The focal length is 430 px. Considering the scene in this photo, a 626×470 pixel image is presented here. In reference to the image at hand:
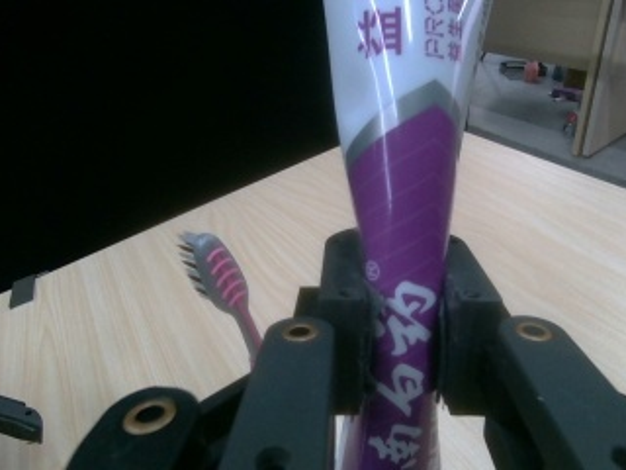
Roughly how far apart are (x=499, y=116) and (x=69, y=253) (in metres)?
1.95

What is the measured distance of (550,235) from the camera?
374 mm

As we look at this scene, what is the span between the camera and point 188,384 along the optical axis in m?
0.33

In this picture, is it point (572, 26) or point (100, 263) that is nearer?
point (100, 263)

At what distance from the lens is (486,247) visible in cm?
37.8

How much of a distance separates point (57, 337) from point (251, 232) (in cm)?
19.7

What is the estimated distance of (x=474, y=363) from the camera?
2.87 inches

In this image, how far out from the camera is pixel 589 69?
1.38m

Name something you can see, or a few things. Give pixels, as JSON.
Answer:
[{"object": "tube", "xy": [405, 187]}]

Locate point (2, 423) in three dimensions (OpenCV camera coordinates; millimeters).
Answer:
(-178, 109, 261)

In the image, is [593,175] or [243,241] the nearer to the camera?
[243,241]

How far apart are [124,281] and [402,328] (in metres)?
0.41

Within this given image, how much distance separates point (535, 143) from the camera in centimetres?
172.5

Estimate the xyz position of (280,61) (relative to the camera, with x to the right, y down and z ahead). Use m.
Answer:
(-0.042, -0.235, 0.582)

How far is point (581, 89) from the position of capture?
1922 mm

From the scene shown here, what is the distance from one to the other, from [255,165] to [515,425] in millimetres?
590

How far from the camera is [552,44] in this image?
1.45 meters

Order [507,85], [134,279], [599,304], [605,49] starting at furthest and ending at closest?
1. [507,85]
2. [605,49]
3. [134,279]
4. [599,304]
